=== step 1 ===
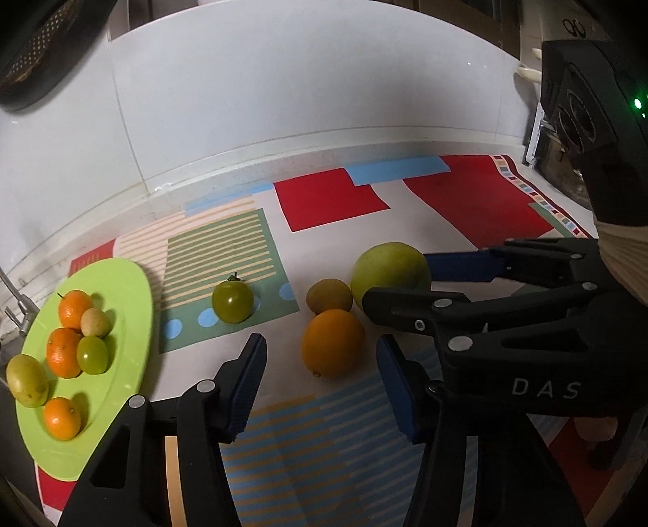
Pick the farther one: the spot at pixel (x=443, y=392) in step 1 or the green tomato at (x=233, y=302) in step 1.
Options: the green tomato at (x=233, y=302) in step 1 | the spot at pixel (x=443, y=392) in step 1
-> the green tomato at (x=233, y=302) in step 1
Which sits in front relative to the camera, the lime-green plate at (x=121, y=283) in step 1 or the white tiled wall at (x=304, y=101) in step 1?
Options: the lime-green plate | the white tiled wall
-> the lime-green plate
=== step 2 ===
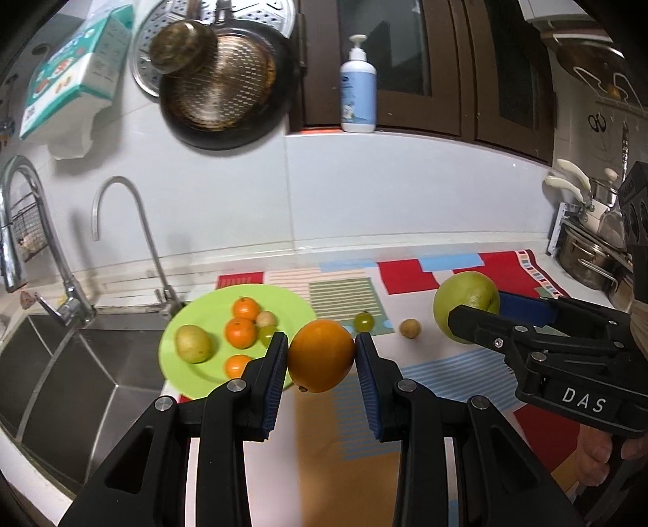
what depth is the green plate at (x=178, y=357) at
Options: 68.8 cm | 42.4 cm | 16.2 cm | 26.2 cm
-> 26.2 cm
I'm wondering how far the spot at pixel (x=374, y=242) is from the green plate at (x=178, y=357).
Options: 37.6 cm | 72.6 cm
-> 37.6 cm
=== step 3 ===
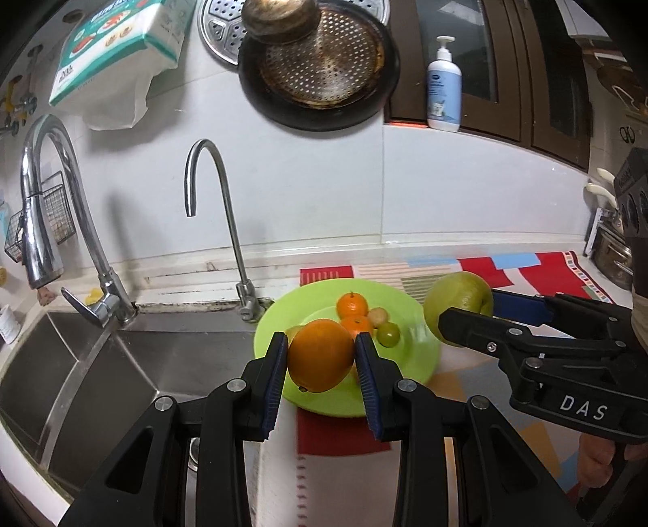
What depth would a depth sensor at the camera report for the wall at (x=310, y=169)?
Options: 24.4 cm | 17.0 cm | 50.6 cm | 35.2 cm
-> 35.2 cm
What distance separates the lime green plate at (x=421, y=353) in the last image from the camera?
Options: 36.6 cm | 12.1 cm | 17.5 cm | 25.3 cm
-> 25.3 cm
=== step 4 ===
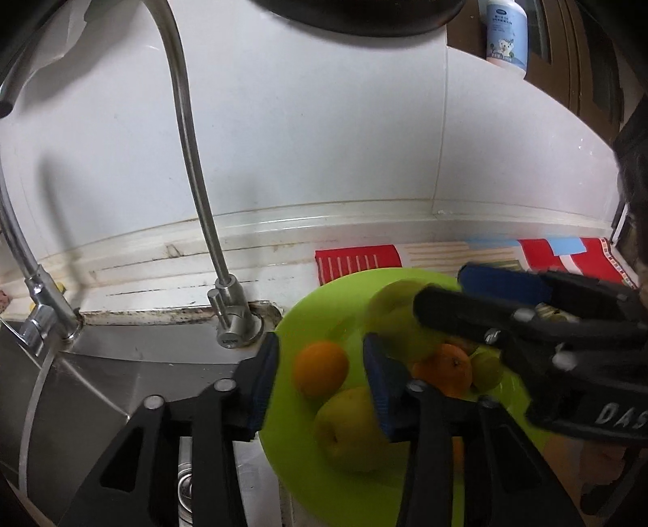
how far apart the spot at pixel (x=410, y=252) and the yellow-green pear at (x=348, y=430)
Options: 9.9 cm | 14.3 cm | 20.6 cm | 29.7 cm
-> 20.6 cm
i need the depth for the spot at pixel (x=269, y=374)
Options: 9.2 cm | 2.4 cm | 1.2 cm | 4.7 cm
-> 9.2 cm
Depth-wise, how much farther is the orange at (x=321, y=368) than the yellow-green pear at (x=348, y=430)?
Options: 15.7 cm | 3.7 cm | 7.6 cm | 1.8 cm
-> 3.7 cm
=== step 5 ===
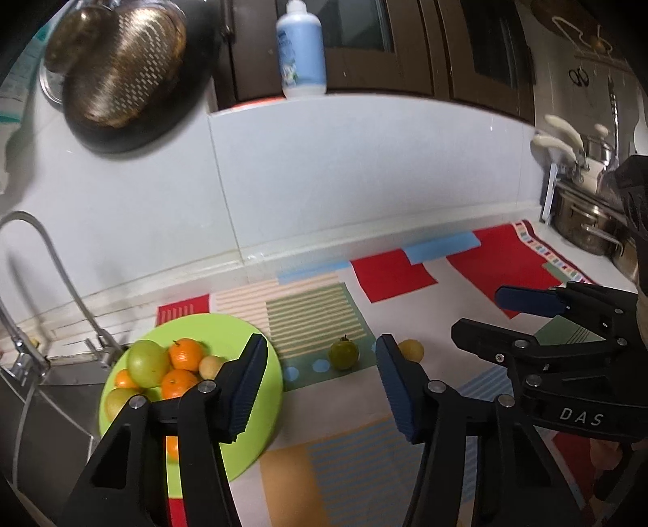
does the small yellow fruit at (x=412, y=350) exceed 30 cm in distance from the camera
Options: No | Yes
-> No
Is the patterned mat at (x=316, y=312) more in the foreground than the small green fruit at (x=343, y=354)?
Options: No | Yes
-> No
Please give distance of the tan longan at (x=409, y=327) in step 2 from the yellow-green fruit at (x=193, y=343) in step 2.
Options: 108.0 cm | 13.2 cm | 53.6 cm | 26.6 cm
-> 26.6 cm
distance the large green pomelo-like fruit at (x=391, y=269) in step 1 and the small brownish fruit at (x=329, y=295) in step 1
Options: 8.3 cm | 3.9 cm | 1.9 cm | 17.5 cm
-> 3.9 cm
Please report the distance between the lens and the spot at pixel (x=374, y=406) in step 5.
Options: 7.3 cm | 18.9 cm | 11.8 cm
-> 18.9 cm
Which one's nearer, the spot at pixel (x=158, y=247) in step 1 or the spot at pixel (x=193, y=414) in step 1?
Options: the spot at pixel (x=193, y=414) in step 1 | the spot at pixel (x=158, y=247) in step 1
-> the spot at pixel (x=193, y=414) in step 1
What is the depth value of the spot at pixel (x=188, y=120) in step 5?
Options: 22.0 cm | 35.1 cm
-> 22.0 cm
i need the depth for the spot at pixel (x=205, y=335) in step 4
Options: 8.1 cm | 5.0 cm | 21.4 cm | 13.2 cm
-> 21.4 cm
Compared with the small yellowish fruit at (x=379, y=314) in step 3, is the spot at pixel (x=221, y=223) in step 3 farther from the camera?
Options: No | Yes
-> Yes
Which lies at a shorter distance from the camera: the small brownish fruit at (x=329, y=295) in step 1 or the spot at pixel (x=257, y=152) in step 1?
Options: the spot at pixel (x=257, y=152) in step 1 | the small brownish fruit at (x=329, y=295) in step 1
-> the small brownish fruit at (x=329, y=295) in step 1
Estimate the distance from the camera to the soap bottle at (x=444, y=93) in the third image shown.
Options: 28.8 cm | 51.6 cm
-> 28.8 cm
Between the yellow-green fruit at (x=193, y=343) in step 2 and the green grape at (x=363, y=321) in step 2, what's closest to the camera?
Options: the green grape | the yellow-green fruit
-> the yellow-green fruit
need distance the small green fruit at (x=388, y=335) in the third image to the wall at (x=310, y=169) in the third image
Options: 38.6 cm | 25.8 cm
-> 25.8 cm
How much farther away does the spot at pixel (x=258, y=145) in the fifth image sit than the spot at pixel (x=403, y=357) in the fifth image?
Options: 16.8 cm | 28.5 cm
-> 16.8 cm
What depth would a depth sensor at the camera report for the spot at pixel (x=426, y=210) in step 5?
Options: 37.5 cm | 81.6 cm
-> 37.5 cm
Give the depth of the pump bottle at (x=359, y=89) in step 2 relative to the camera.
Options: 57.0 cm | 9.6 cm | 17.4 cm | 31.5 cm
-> 31.5 cm
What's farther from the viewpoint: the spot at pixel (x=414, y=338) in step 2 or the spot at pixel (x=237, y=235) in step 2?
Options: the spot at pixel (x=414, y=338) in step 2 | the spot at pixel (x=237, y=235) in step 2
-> the spot at pixel (x=237, y=235) in step 2
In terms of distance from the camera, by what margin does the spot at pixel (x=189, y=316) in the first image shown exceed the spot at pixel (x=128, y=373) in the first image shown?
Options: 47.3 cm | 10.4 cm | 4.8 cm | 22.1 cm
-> 4.8 cm
